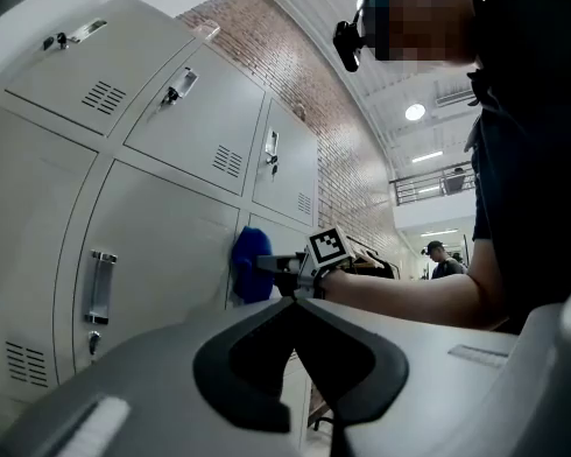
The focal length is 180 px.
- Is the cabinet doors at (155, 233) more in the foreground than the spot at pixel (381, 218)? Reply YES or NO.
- YES
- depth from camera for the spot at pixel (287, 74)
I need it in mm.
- Approximately 1425 mm.
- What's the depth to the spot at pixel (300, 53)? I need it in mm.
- Depth: 1767 mm.
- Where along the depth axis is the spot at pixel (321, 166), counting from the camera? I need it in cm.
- The depth is 161.6 cm.
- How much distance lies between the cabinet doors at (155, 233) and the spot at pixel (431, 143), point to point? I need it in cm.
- That's roughly 652.8 cm.
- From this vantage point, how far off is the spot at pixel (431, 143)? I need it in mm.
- 4030 mm or so.
